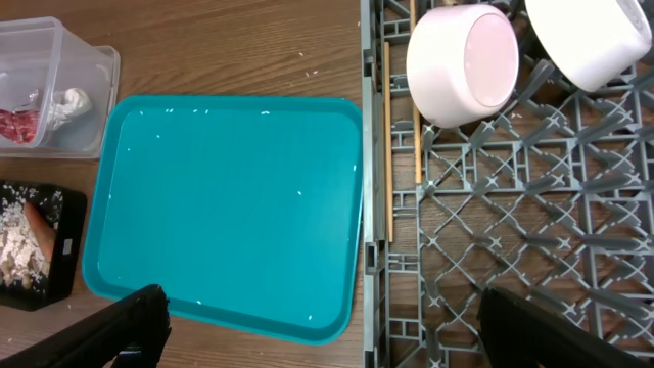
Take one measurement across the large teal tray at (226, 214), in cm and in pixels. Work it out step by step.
Actual span ≈ 30.4 cm
Opposite edges: (212, 322), (239, 97)
Span in the image = sqrt((239 - 212)^2 + (322 - 97)^2) = 227 px
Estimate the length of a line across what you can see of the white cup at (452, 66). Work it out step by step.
Actual span ≈ 10.8 cm
Opposite edges: (407, 71), (518, 60)
Span in the image = sqrt((518 - 407)^2 + (71 - 60)^2) = 112 px
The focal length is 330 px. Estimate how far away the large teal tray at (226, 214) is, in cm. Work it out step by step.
Depth = focal length * actual span / span in the image = 330 * 30.4 / 227 = 44.2 cm
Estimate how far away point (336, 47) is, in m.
0.451
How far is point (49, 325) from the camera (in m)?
0.513
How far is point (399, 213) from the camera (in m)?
0.387
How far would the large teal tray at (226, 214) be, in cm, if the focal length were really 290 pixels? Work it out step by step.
Depth = focal length * actual span / span in the image = 290 * 30.4 / 227 = 38.8 cm
